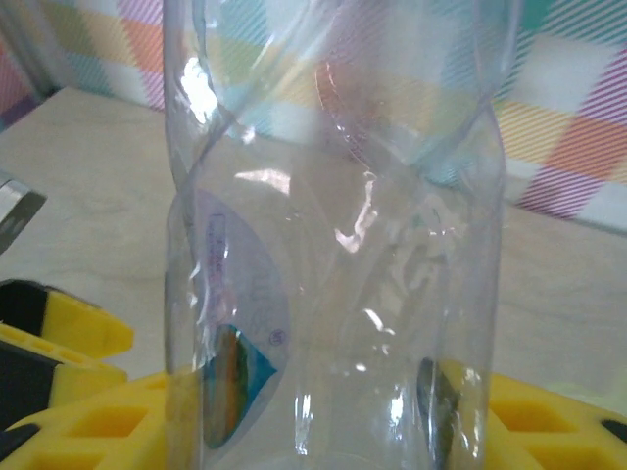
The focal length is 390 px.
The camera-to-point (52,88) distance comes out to eighty-one centimetres.
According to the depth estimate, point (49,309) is twenty-five centimetres from the camera.
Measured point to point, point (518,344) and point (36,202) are fifty-two centimetres apart.
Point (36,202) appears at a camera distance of twenty-one centimetres.
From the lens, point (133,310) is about forty-nine centimetres away.
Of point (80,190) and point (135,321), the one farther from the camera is point (80,190).
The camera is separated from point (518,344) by forty-eight centimetres.
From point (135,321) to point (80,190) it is twenty-seven centimetres.
